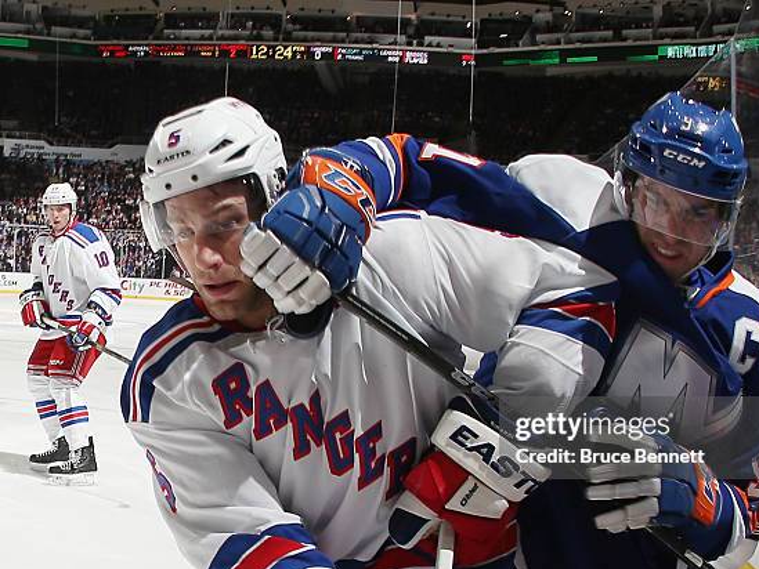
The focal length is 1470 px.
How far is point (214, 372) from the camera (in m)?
2.720
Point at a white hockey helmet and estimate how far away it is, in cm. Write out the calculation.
Pixel: (208, 159)
Opposite edges: (141, 202), (268, 126)
Span in the image = sqrt((268 - 141)**2 + (202 - 126)**2) = 148 px
Actual span ~ 27.0 cm
Depth = focal length * actual span / span in the image = 1470 * 27.0 / 148 = 268.2 cm
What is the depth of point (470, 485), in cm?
276.9
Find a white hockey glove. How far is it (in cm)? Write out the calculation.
Pixel: (465, 488)
Opposite edges: (456, 562), (490, 427)
Span in the image = sqrt((490 - 456)**2 + (562 - 427)**2) = 139 px
Actual span ~ 26.3 cm
Depth = focal length * actual span / span in the image = 1470 * 26.3 / 139 = 278.1 cm
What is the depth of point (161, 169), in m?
2.661
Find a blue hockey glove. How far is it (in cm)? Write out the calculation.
Pixel: (650, 484)
Opposite edges: (586, 468), (719, 500)
Span in the image = sqrt((719 - 586)**2 + (500 - 468)**2) = 137 px
Actual span ~ 26.9 cm
Depth = focal length * actual span / span in the image = 1470 * 26.9 / 137 = 288.6 cm
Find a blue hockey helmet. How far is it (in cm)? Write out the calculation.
Pixel: (689, 148)
Opposite edges: (633, 124), (745, 173)
Span in the image = sqrt((745 - 633)**2 + (173 - 124)**2) = 122 px
Actual span ~ 24.2 cm
Depth = focal length * actual span / span in the image = 1470 * 24.2 / 122 = 291.6 cm
